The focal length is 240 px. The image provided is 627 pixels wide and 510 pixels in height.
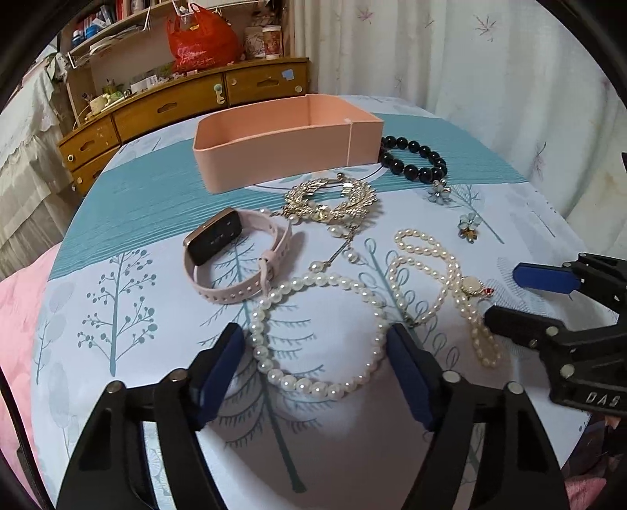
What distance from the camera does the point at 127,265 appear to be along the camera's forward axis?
0.502 feet

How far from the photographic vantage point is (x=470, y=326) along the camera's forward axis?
0.123 metres

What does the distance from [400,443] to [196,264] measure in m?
0.159

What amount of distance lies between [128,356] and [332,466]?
0.433 feet

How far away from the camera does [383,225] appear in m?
0.175

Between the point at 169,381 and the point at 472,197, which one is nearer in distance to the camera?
the point at 169,381

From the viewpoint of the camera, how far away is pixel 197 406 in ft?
0.211

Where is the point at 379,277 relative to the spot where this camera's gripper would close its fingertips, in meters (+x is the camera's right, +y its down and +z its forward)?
(0.042, -0.028, 0.016)

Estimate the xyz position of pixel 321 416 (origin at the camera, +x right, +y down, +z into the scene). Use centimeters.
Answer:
(0.4, 7.1, 9.8)

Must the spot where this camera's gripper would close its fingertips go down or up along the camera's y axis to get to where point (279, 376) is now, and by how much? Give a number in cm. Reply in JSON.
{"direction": "down", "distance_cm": 2.0}

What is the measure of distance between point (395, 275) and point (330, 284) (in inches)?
1.67

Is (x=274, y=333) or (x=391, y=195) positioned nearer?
(x=274, y=333)

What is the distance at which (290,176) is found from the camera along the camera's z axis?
216mm

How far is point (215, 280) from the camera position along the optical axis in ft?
0.477

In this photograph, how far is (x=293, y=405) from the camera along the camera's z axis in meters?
0.102

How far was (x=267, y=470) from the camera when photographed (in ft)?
0.265

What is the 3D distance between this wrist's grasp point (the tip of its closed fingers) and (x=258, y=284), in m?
0.039

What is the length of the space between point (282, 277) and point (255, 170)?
0.361 feet

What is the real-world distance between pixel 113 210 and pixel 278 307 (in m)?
0.234

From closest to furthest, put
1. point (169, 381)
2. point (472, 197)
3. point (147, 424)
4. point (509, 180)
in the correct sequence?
point (169, 381) < point (147, 424) < point (472, 197) < point (509, 180)

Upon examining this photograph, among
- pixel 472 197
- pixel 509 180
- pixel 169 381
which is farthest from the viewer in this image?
pixel 509 180

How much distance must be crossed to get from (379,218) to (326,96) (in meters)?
0.206

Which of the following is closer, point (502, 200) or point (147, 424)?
point (147, 424)

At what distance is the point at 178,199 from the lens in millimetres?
202

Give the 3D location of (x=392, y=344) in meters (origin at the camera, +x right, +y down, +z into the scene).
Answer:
(0.039, 0.038, 0.108)

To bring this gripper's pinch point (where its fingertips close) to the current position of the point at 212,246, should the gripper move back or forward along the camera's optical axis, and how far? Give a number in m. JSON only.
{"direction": "forward", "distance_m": 0.020}

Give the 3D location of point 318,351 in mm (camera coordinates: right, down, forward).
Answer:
(3, 44, 119)
